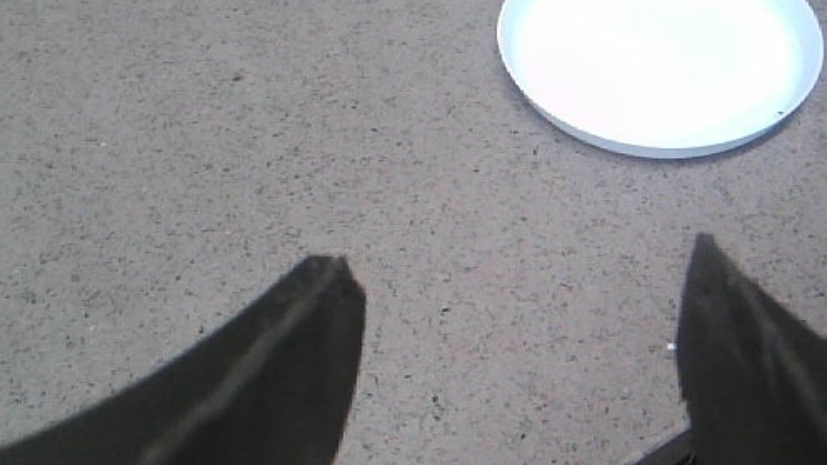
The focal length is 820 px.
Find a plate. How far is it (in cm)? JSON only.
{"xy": [662, 47], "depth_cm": 47.7}
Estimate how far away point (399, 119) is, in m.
0.45
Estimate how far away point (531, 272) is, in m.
0.38
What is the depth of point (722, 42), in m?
0.48
